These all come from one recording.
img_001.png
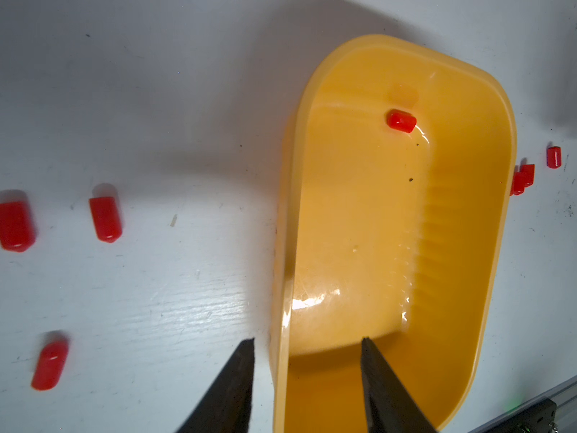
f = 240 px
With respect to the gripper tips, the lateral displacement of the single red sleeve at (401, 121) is 0.074 m right.
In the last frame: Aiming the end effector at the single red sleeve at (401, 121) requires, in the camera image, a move up.
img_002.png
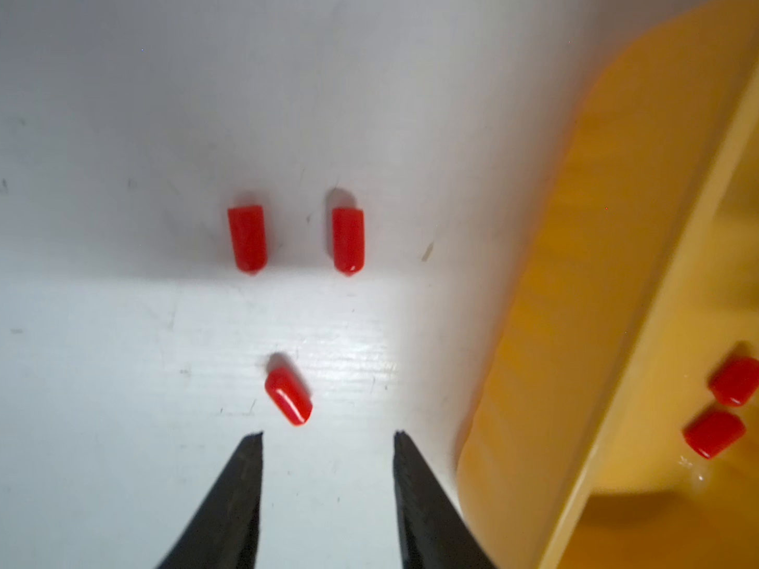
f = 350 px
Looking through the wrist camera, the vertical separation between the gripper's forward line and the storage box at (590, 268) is 0.034 m up.
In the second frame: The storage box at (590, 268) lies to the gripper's right.
